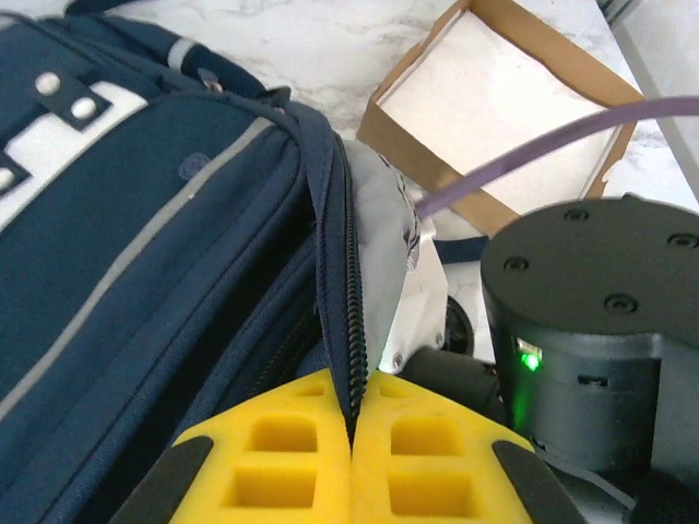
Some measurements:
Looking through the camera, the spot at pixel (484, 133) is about 416 millimeters away.
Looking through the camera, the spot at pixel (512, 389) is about 117 millimeters away.
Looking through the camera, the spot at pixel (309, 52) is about 435 millimeters away.
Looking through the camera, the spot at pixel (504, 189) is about 398 millimeters away.
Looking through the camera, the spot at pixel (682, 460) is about 94 millimeters away.
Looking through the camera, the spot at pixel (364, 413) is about 73 millimeters away.
